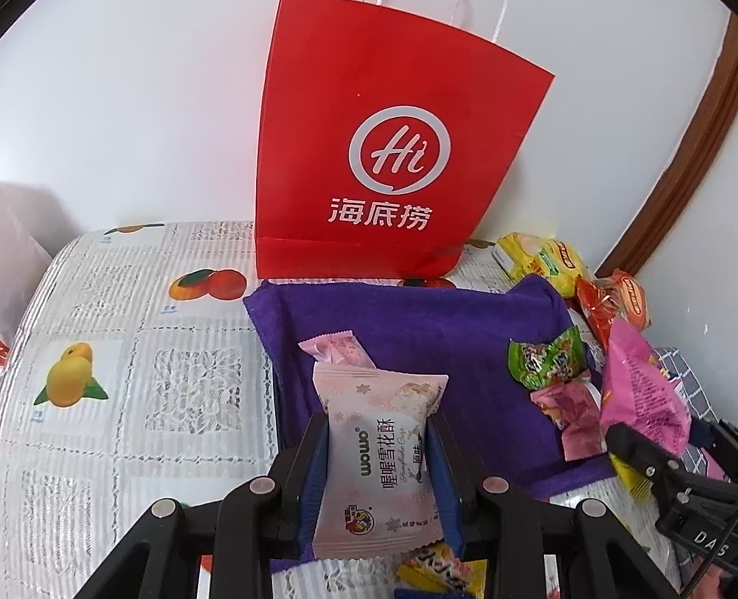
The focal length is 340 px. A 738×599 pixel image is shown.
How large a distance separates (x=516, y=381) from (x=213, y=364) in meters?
0.282

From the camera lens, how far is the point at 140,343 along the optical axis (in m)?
0.244

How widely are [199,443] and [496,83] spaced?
354 mm

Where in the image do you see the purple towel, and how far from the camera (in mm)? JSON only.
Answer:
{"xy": [438, 330], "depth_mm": 327}

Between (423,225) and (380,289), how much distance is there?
3.05 inches

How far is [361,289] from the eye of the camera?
0.301 metres

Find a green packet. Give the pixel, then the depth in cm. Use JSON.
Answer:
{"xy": [546, 362], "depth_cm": 28.4}

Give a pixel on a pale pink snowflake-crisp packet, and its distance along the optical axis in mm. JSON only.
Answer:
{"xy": [378, 449], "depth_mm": 105}

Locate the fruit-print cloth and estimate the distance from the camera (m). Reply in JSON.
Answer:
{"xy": [111, 395], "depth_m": 0.203}

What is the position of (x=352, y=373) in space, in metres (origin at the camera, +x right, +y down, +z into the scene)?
(-0.007, 0.029, 0.129)

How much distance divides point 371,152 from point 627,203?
0.561m

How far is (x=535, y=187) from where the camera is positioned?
0.447 metres

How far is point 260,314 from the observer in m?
0.255

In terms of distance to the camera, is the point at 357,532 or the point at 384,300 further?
the point at 384,300

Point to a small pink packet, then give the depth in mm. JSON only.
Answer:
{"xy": [337, 349], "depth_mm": 254}

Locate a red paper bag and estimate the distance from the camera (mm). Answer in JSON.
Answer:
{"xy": [383, 150], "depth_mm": 251}

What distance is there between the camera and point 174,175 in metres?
0.329

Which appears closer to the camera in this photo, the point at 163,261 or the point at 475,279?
the point at 163,261

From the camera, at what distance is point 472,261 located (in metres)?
0.456

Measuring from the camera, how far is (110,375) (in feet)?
0.700

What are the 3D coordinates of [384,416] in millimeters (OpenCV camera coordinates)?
(5, 41, 113)

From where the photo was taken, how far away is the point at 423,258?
1.178ft
